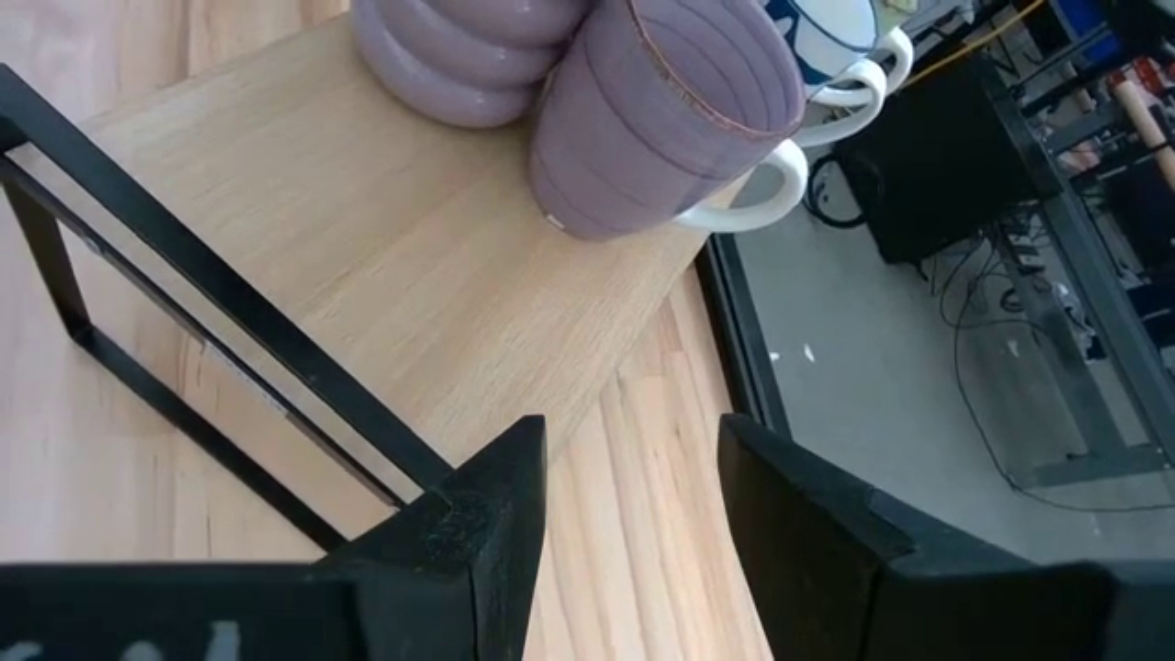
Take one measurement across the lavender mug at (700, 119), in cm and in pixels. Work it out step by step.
Physical size ≈ 10.2 cm
Endpoints: (540, 119), (801, 119)
Apparent size = 801 - 540 = 261 px
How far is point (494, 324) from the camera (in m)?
0.248
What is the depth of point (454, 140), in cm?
27.1
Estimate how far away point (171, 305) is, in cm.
18.9
